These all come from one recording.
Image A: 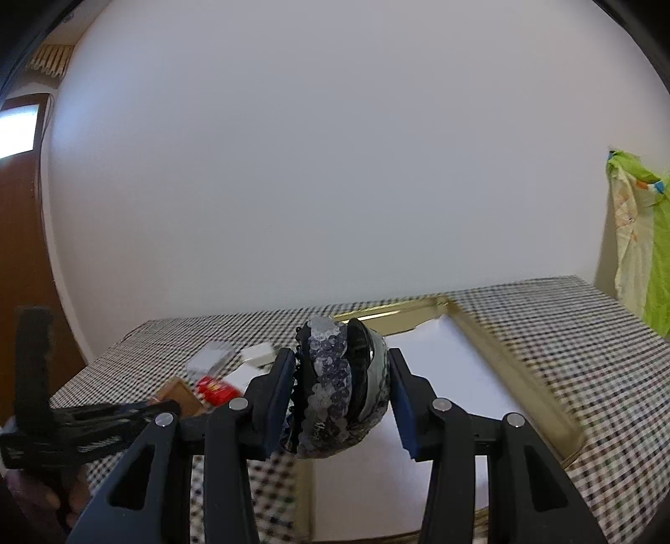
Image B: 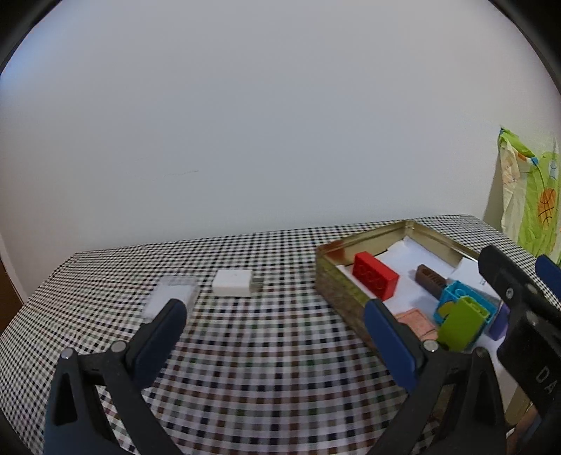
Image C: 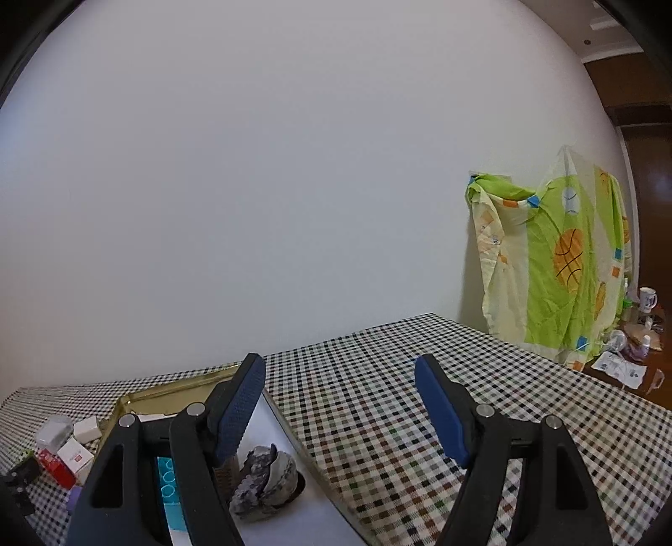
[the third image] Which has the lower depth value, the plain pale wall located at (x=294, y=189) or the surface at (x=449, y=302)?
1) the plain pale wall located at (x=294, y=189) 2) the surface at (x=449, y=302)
1
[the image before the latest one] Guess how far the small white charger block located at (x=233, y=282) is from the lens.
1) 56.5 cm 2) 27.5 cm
2
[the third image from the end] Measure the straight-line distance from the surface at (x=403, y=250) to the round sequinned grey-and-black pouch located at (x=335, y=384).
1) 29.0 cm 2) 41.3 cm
2
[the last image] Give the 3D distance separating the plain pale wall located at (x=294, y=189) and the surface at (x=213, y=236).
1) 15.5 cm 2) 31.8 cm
1
